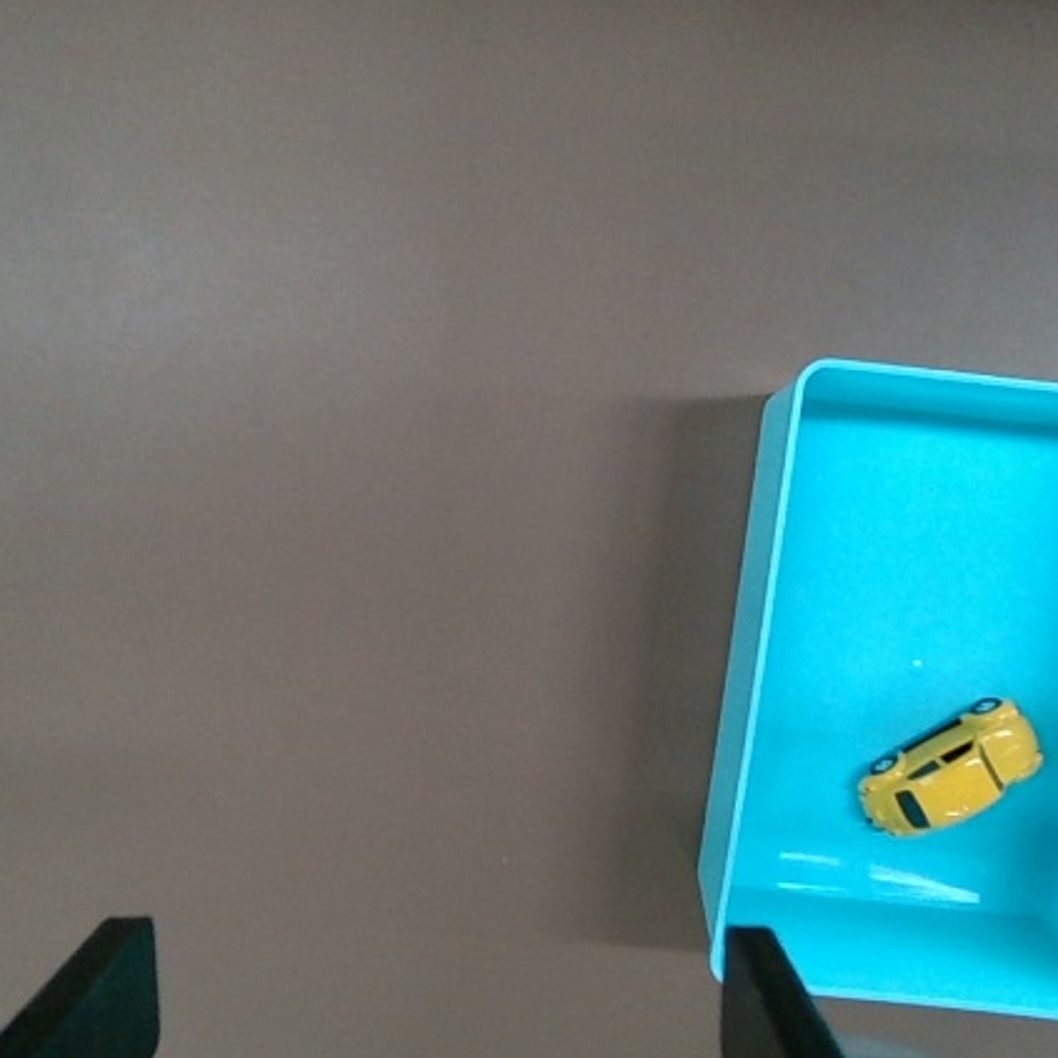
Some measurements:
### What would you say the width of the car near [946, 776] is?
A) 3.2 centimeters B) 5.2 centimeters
B

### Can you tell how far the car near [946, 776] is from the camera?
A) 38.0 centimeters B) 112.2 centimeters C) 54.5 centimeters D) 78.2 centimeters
C

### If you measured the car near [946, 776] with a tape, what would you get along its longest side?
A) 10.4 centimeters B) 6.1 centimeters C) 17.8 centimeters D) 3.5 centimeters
A

